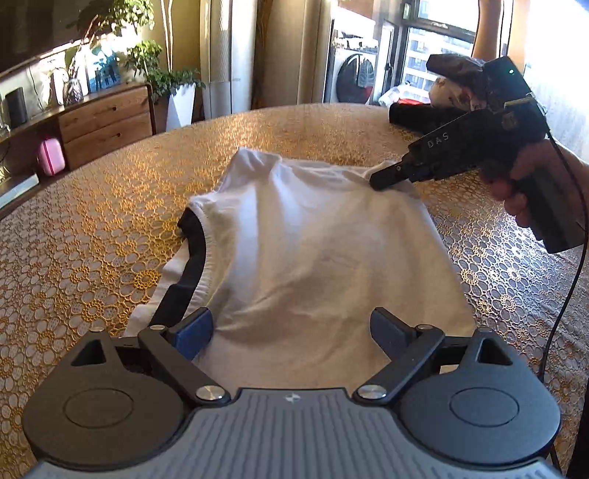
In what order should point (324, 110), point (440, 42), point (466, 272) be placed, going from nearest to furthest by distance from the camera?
point (466, 272), point (324, 110), point (440, 42)

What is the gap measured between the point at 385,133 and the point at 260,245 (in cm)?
42.2

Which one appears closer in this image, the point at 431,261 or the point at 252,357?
the point at 252,357

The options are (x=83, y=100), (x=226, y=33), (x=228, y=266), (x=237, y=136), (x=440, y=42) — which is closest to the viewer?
(x=228, y=266)

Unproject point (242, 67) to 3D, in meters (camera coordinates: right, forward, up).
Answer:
(-0.284, 1.359, 1.037)

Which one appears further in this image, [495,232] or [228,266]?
[495,232]

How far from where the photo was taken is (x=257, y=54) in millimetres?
1444

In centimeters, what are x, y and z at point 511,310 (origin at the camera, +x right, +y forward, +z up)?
(18.9, 17.4, -5.6)

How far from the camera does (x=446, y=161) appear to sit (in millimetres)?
200

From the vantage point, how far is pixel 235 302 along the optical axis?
0.532 ft

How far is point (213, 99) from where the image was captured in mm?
1431

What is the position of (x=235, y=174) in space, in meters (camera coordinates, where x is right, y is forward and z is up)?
(-0.055, 0.264, 0.069)

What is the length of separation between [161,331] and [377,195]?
225 millimetres

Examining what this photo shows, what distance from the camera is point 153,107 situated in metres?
1.16

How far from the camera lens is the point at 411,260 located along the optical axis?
0.641ft

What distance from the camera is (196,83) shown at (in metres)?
1.32

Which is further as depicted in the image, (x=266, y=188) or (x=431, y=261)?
(x=266, y=188)

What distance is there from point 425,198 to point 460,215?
0.158 feet

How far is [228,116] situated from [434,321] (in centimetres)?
49.7

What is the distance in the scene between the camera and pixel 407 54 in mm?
2135

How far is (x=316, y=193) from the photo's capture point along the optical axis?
0.26m

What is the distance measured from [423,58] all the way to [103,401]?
3.15 meters

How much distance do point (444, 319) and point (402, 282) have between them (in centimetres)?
4.0
